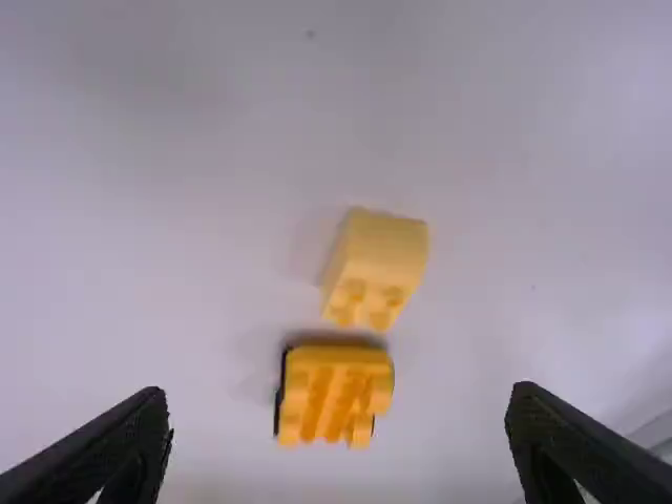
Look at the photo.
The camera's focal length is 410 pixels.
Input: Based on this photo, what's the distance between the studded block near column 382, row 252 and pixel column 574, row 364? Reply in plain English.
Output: The real-world distance between the studded block near column 382, row 252 and pixel column 574, row 364 is approximately 0.180 metres.
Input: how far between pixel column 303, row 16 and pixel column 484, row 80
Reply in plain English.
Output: The vector from pixel column 303, row 16 to pixel column 484, row 80 has a length of 0.057 metres.
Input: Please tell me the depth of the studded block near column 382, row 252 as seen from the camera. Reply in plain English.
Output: The camera sees the studded block near column 382, row 252 at a depth of 0.155 metres.
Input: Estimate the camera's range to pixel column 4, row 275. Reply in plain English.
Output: Seen from the camera, pixel column 4, row 275 lies at a depth of 0.170 metres.
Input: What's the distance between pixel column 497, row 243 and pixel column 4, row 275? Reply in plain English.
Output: Pixel column 4, row 275 lies at a distance from pixel column 497, row 243 of about 0.207 metres.
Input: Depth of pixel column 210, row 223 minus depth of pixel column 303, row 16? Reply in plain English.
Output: The distance from the camera to pixel column 210, row 223 minus the distance to pixel column 303, row 16 comes out to 0.048 metres.
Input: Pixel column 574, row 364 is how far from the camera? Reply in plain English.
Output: The camera's distance to pixel column 574, row 364 comes out to 0.256 metres.
